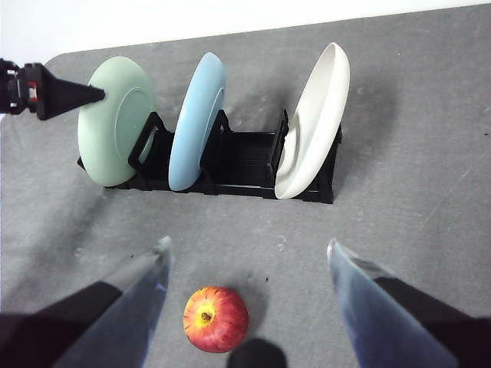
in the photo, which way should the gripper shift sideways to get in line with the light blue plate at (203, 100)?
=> left
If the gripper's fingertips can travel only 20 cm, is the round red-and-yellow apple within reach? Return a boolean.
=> false
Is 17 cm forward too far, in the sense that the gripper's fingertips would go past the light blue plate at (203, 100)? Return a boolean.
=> false
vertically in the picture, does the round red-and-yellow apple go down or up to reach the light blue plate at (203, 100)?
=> up
